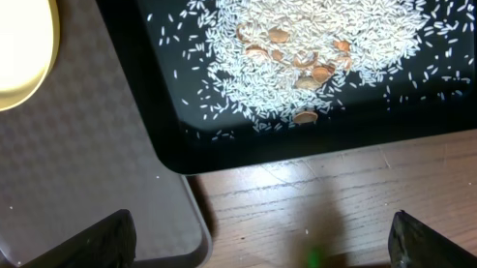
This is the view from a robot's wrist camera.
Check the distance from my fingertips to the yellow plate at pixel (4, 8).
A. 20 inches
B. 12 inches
B.
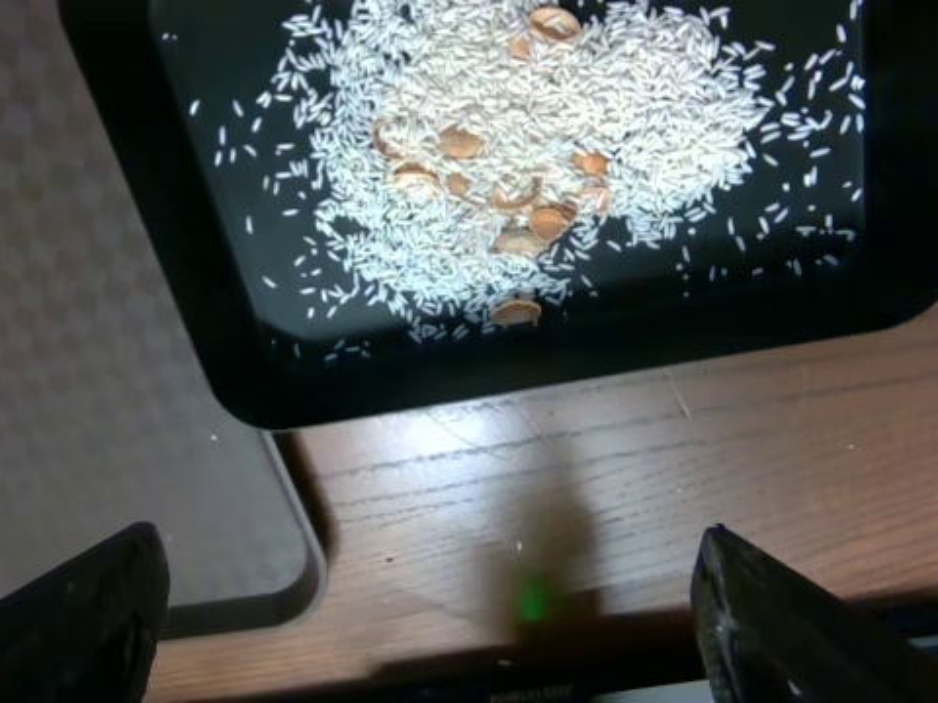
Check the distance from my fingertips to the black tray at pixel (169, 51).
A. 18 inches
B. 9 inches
B.
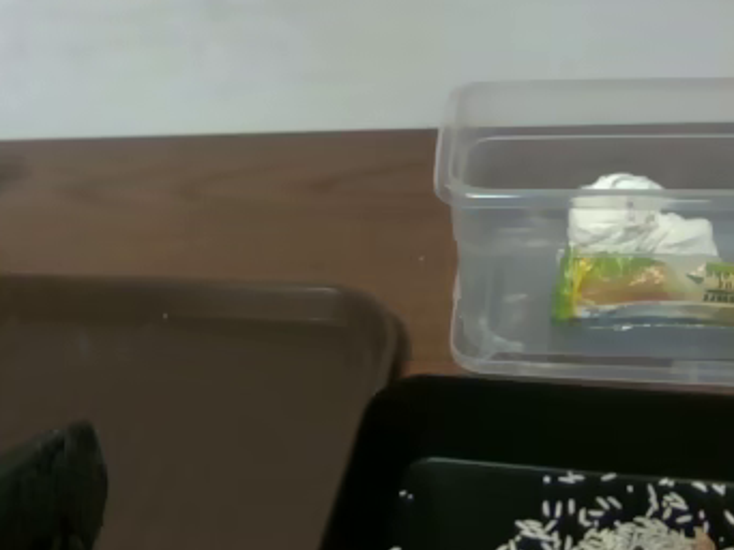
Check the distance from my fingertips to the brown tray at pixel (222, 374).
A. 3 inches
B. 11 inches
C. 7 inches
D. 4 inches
B.
